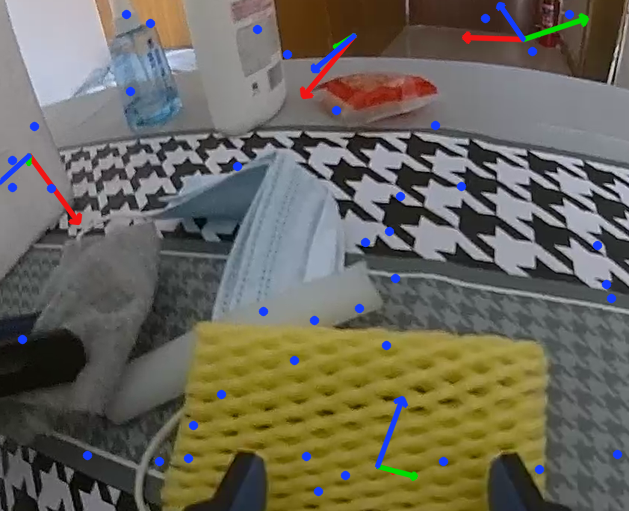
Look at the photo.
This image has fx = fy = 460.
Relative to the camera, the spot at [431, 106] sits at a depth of 31.0 cm.
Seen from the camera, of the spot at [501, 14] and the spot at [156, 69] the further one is the spot at [501, 14].
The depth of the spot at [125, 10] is 30.8 cm.
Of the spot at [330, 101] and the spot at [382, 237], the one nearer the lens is the spot at [382, 237].
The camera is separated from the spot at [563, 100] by 31.3 cm.
